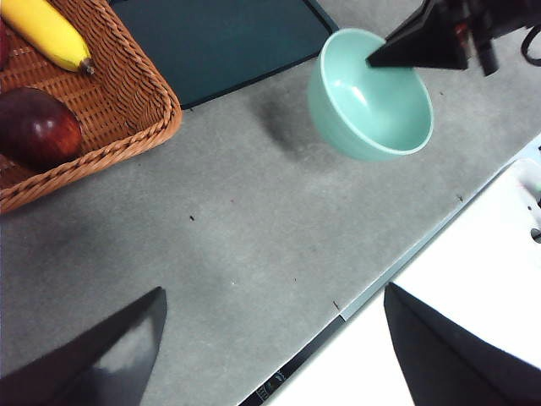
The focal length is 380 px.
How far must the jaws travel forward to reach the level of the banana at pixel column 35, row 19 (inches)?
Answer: 10.4 inches
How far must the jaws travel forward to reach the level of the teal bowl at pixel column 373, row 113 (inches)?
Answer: 11.9 inches
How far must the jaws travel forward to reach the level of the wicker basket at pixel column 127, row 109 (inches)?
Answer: 10.2 inches
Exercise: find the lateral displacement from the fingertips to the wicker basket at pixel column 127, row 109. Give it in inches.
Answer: left 5.5 inches
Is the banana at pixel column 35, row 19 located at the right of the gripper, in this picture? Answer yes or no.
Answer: no
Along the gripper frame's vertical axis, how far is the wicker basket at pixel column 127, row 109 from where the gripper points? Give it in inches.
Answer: up 1.1 inches
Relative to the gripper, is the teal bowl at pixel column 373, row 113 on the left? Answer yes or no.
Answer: no
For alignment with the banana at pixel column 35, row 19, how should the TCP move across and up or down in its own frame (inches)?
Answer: left 8.3 inches, then up 4.1 inches
